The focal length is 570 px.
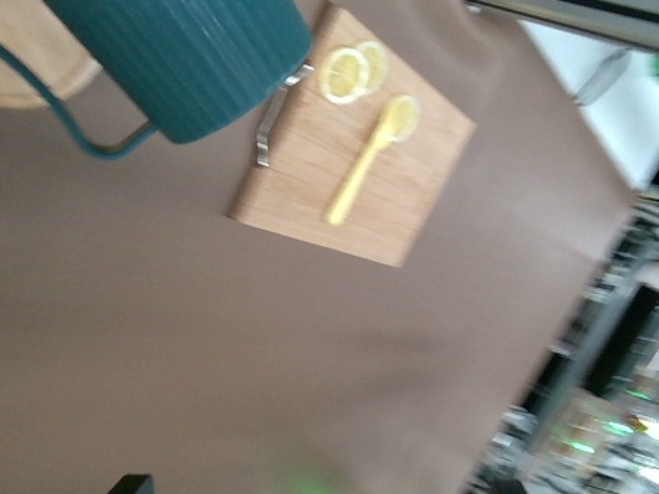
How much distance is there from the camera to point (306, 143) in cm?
62.7

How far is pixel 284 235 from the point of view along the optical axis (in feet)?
2.262

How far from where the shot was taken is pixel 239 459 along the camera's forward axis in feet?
2.726

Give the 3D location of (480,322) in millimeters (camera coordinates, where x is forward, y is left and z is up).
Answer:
(1232, -332, -167)

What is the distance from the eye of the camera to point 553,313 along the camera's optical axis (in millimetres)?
1587

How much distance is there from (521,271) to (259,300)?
76.3 centimetres

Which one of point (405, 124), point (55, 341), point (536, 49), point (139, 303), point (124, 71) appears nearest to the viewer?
point (124, 71)

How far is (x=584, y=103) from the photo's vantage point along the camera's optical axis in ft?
3.594

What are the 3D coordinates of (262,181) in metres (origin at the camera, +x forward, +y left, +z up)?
(0.607, 0.069, 0.067)

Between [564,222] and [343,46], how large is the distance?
2.960ft

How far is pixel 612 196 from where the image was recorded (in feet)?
4.838

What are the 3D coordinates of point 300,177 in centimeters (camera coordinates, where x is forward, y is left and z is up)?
(64.4, 3.1, 7.6)

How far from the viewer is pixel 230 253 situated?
0.644 m

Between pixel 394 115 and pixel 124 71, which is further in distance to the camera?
pixel 394 115

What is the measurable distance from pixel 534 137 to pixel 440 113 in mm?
334

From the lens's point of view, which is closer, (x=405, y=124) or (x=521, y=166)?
(x=405, y=124)

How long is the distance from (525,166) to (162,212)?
722 millimetres

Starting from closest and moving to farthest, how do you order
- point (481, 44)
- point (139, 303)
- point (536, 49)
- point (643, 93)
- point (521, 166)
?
1. point (139, 303)
2. point (481, 44)
3. point (536, 49)
4. point (521, 166)
5. point (643, 93)

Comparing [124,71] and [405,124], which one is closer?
[124,71]

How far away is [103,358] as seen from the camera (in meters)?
0.588

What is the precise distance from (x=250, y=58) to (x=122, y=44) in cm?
4.6

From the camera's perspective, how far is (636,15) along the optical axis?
1.846ft

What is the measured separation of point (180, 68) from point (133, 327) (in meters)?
0.431
